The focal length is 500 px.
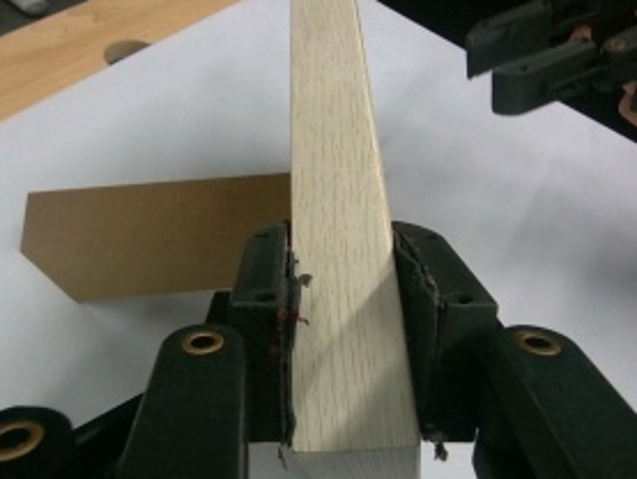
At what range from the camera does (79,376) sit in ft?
0.793

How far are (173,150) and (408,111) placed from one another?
0.213 m

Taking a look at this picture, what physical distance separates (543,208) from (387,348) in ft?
1.229

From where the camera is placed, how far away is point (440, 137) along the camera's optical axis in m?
0.439

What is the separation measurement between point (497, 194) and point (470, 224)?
0.050m

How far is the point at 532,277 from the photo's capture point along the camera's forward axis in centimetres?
36.5

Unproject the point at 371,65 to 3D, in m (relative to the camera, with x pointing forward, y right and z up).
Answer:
(0.478, 0.049, 0.164)

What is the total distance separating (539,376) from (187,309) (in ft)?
0.781

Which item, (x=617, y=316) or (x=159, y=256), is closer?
(x=159, y=256)

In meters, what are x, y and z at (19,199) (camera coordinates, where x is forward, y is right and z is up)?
(0.291, -0.180, 0.024)

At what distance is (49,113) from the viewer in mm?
337

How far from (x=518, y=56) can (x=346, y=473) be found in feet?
0.699

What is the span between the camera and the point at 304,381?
0.084 meters

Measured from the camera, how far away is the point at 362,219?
104 millimetres

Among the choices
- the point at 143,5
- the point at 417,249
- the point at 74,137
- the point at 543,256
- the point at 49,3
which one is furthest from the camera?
the point at 49,3

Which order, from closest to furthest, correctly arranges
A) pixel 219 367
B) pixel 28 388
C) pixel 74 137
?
pixel 219 367, pixel 28 388, pixel 74 137

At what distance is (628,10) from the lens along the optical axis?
23.6 cm

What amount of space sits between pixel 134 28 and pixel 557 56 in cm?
37.4

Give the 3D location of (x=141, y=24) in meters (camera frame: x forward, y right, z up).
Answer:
(0.455, -0.163, 0.198)

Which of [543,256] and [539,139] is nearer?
[543,256]

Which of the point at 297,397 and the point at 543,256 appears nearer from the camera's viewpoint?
the point at 297,397

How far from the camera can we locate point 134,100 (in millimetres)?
367

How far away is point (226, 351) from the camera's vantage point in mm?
69
